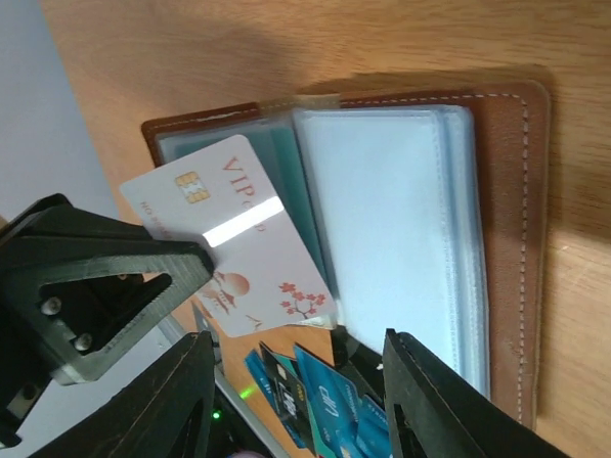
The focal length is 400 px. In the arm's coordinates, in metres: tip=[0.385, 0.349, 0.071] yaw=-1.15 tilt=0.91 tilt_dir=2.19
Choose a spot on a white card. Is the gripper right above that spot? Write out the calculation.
White card: at (213, 197)
Going straight down, the gripper lands at: (421, 268)
Offset right in the picture ≈ -0.069 m
Offset up in the picture ≈ 0.002 m
Picture right, in the arm's axes = (cos(yaw), sin(yaw)) = (cos(-1.15), sin(-1.15)) = (0.408, -0.913)
Picture up, in the arm's axes = (-sin(yaw), cos(yaw)) = (0.913, 0.408)
Move = offset right * picture right + offset up * picture up = -0.069 * (0.408, -0.913) + 0.002 * (0.913, 0.408) = (-0.026, 0.064) m
New position = tip + move = (0.385, 0.349) + (-0.026, 0.064) = (0.359, 0.413) m
Distance to move = sqrt((-0.026)^2 + 0.064^2) = 0.069 m
Lined up (within 0.02 m)? 0.069 >= 0.02, so no
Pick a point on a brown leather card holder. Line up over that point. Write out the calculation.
Brown leather card holder: at (511, 110)
Going straight down, the gripper lands at: (421, 268)
Offset right in the picture ≈ 0.008 m
Offset up in the picture ≈ 0.050 m
Picture right, in the arm's axes = (cos(yaw), sin(yaw)) = (cos(-1.15), sin(-1.15)) = (0.408, -0.913)
Picture up, in the arm's axes = (-sin(yaw), cos(yaw)) = (0.913, 0.408)
Move = offset right * picture right + offset up * picture up = 0.008 * (0.408, -0.913) + 0.050 * (0.913, 0.408) = (0.049, 0.013) m
New position = tip + move = (0.385, 0.349) + (0.049, 0.013) = (0.434, 0.362) m
Distance to move = sqrt(0.049^2 + 0.013^2) = 0.051 m
Lined up already (within 0.02 m)? 0.051 >= 0.02, so no
